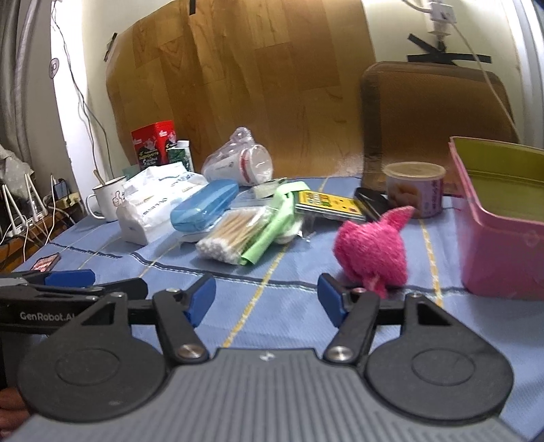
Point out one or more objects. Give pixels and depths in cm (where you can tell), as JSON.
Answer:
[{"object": "bagged cup", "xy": [240, 162], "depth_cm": 52.2}, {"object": "pink tin box", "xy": [500, 218]}, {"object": "fuzzy pink soft toy", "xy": [372, 250], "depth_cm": 17.2}, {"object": "snack tub", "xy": [415, 189], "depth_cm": 26.7}, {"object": "yellow packet", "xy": [328, 204], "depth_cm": 30.8}]

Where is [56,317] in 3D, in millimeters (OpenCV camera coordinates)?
(-106, 50, 89)

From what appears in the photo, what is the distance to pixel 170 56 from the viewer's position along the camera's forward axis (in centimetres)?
55.6

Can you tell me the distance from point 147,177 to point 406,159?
19.63 inches

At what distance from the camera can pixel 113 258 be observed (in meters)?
0.336

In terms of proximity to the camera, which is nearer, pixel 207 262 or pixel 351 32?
pixel 207 262

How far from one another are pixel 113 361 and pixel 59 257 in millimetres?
498

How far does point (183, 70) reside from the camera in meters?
0.570

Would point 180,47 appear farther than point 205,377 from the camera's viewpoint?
Yes

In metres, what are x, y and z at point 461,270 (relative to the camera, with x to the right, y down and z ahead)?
(0.175, 0.046, 0.172)

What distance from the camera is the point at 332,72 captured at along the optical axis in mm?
477

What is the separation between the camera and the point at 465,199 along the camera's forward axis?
18.3 centimetres

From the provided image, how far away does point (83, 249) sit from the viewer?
15.32 inches

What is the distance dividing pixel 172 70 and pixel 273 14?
30.8 cm

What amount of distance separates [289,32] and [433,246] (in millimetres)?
519

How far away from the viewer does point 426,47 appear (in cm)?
37.3

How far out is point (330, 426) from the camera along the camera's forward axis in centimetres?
3.4

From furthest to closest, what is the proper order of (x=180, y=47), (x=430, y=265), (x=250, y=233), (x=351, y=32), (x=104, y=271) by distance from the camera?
(x=180, y=47)
(x=351, y=32)
(x=104, y=271)
(x=250, y=233)
(x=430, y=265)
